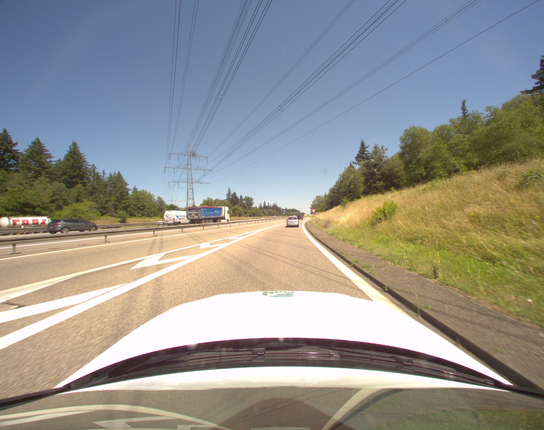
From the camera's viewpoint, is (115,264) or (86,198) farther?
(86,198)

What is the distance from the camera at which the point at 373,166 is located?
3741 centimetres

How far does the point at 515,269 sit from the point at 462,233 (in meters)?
2.39

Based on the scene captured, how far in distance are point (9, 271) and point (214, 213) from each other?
105ft

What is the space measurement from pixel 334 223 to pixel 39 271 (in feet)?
64.4

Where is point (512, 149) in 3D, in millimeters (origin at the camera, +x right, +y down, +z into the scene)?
(25627, -6906, 22042)

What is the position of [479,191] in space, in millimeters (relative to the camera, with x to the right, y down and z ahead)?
(8333, -905, 8333)

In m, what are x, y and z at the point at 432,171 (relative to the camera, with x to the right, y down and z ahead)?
(21.81, -5.75, 28.36)

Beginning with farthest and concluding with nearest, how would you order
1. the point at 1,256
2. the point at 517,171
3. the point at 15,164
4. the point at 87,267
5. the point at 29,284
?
the point at 15,164
the point at 1,256
the point at 517,171
the point at 87,267
the point at 29,284

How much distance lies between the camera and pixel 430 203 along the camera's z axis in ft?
35.2

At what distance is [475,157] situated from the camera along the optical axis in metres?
29.8

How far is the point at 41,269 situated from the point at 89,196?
326 ft

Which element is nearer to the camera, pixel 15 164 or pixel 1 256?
pixel 1 256

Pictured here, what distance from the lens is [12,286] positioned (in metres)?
4.52

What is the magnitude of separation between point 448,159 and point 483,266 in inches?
1254

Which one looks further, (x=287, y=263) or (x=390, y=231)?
(x=390, y=231)

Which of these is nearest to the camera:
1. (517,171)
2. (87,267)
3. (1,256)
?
(87,267)

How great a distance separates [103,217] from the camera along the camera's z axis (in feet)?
234

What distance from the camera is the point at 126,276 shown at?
16.6 ft

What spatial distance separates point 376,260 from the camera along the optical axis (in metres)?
6.20

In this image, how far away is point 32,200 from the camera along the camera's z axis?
168 feet

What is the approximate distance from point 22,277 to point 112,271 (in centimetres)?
202

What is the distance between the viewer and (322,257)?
24.0 feet
